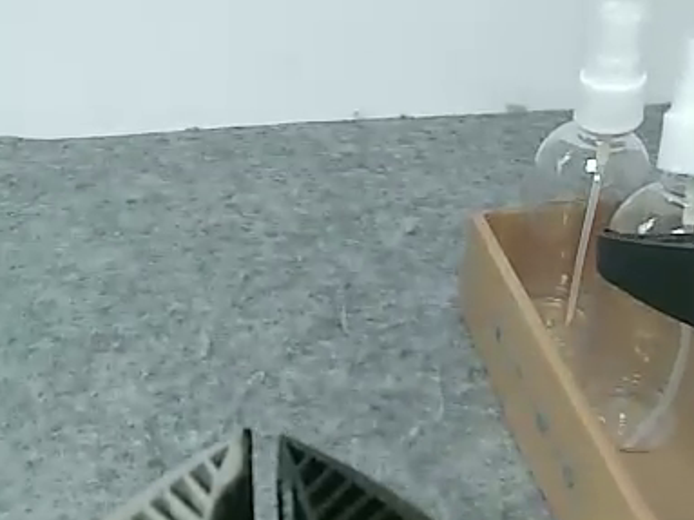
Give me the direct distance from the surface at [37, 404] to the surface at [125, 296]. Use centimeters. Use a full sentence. A string stretched from the surface at [37, 404] to the surface at [125, 296] would measure 6.8 centimeters.
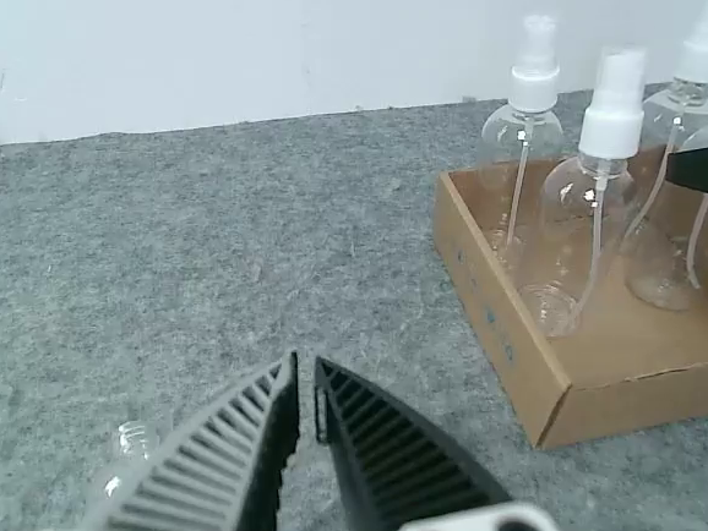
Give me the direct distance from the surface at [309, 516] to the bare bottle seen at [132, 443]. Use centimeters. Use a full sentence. A string stretched from the surface at [309, 516] to the bare bottle seen at [132, 443] would measure 8.7 centimeters.
